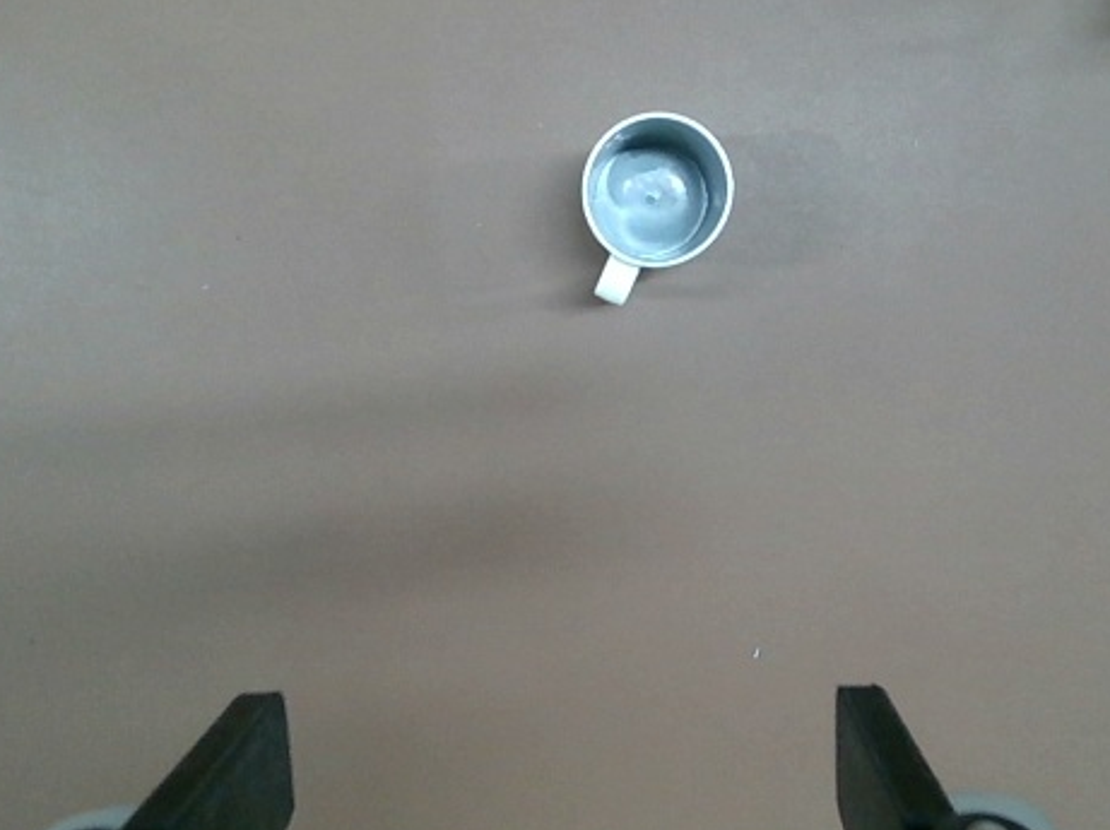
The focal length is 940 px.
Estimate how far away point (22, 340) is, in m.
0.605
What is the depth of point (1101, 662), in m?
0.640
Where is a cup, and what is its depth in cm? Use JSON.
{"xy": [656, 174], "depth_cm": 58.6}
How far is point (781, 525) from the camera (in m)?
0.625
